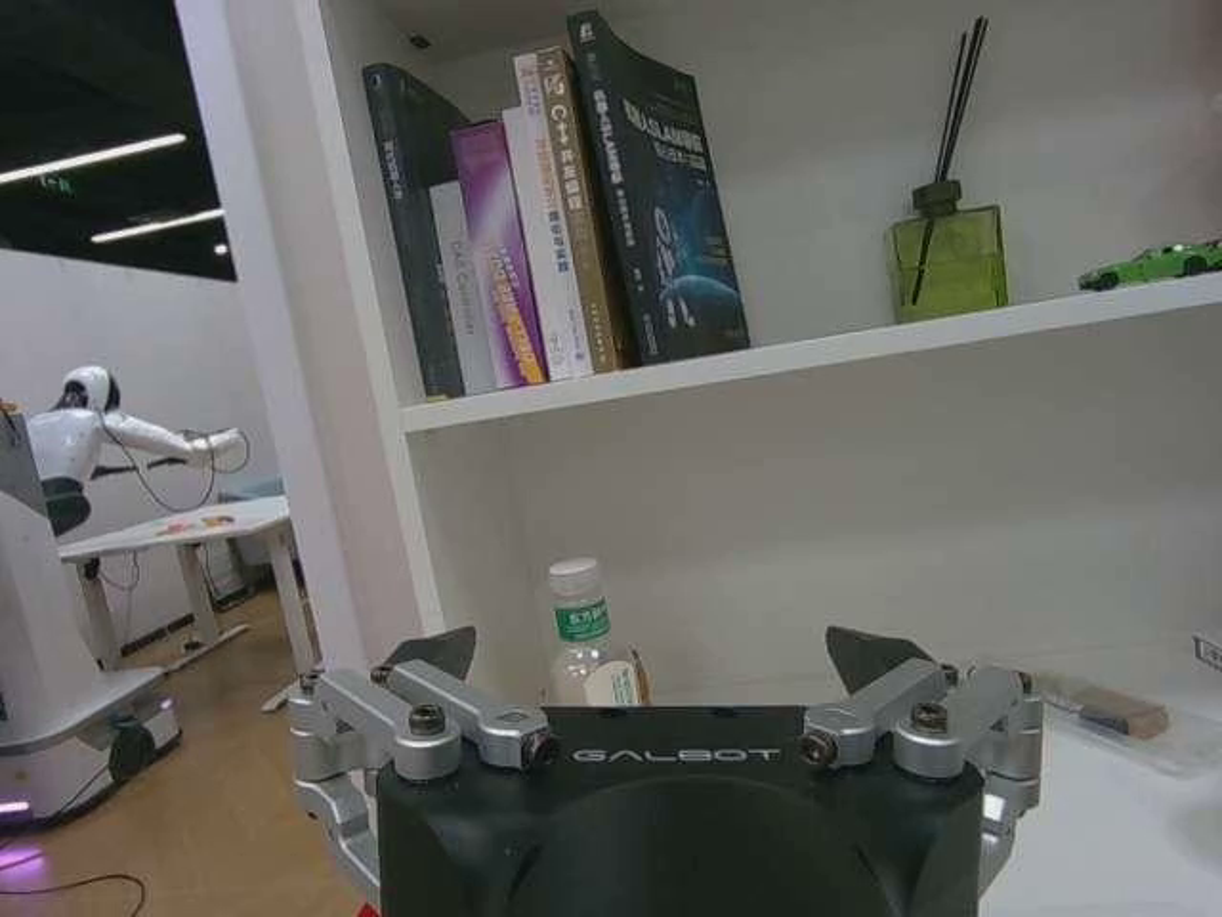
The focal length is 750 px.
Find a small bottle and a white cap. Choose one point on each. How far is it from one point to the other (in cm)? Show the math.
Small bottle: pixel (596, 673), depth ≈ 57.3 cm
White cap: pixel (575, 577), depth ≈ 57.6 cm
Gap in the image plane ≈ 7.4 cm
Depth gap = 57.6 - 57.3 = 0.3 cm
Straight-line distance = √(gap in the image plane² + depth gap²) = √(7.4² + 0.3²) = 7.4 cm
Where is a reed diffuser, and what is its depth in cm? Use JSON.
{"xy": [948, 256], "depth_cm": 67.1}
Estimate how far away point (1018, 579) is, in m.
0.74
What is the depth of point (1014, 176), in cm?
68.5
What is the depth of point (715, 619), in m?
0.79
